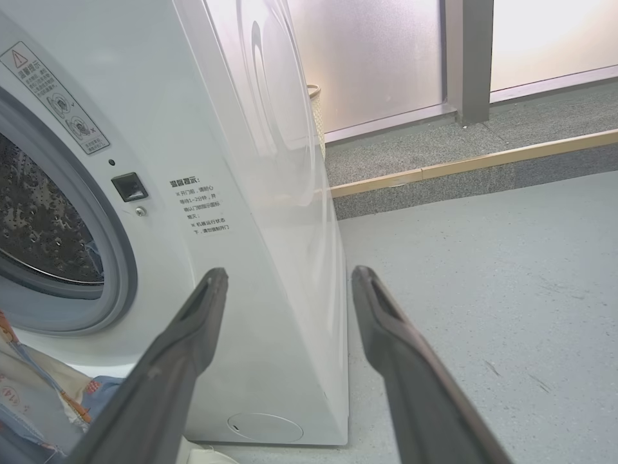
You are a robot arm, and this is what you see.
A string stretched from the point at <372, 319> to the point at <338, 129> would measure 1.16 meters.
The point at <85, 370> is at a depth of 0.42 meters.
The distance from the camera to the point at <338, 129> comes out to 1.18 meters.
